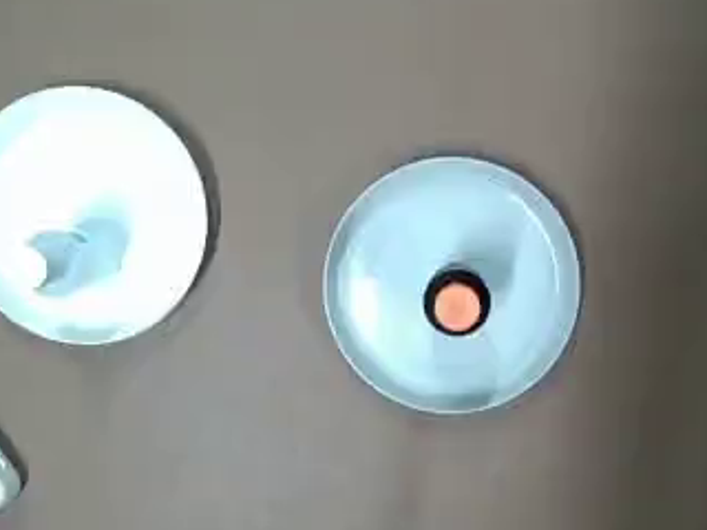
How broad is the white plate seen at 442,213 in centimeters? Roughly is fine.
Answer:
18
